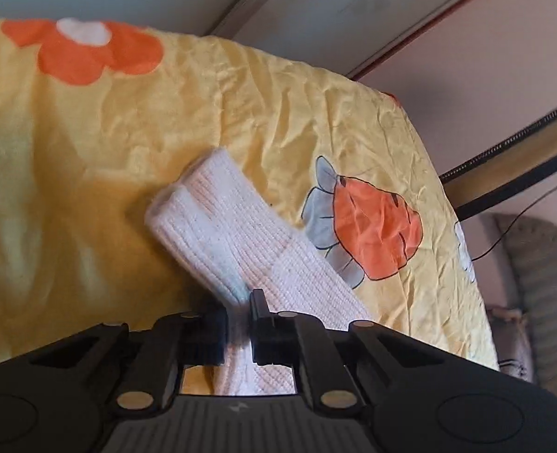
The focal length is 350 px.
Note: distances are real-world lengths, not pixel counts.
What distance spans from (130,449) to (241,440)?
0.062 feet

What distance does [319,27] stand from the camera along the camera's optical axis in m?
0.83

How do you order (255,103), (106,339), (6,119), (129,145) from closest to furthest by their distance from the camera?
1. (106,339)
2. (6,119)
3. (129,145)
4. (255,103)

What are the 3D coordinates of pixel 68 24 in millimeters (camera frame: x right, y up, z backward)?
(-115, 115, -146)

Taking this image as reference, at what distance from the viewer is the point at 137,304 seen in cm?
12.7

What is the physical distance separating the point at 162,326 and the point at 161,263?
5.4 cm

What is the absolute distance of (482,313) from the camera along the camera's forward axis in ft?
1.69

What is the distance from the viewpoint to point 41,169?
114 mm

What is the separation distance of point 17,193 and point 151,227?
57mm

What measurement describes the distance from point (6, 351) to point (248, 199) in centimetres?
13.6

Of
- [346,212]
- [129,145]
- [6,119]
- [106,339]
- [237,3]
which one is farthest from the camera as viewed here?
[237,3]

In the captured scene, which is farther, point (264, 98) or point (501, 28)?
point (501, 28)

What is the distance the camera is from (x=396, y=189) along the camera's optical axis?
14.43 inches

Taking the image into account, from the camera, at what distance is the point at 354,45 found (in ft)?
3.40

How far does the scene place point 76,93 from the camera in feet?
0.44

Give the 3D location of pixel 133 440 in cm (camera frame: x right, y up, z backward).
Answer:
(-2.3, -3.7, -4.7)

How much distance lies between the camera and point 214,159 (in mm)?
178

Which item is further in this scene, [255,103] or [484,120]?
[484,120]

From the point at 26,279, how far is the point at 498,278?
4.661ft

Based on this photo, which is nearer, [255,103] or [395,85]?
[255,103]

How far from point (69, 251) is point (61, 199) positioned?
0.85 inches

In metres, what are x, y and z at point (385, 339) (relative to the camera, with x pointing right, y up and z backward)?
(0.030, -0.031, -0.090)

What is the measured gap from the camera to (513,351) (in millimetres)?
889
